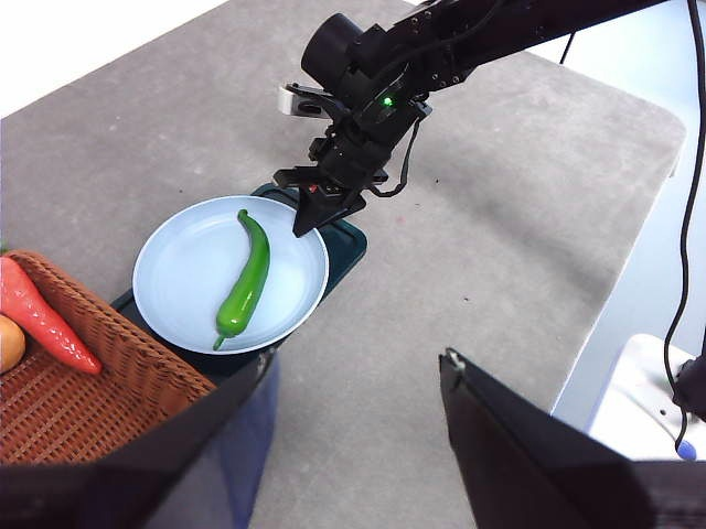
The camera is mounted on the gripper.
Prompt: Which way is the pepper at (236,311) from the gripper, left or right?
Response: With the gripper as reference, the pepper at (236,311) sits to the left.

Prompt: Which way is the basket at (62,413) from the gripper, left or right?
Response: With the gripper as reference, the basket at (62,413) sits to the left.

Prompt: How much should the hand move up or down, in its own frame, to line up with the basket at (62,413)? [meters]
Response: In the gripper's own frame, the vertical correction needed to align with the basket at (62,413) is 0.205m down.

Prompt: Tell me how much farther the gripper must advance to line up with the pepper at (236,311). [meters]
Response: In the pointing direction, the distance still to close between the jaws and the pepper at (236,311) is 0.337m.

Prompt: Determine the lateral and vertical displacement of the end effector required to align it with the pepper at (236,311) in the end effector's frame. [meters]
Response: The in-plane displacement from the gripper axis to the pepper at (236,311) amounts to 0.124m left and 0.146m down.

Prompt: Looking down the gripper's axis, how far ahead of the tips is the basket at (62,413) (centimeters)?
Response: The gripper's remaining advance to be level with the basket at (62,413) is 25.3cm.

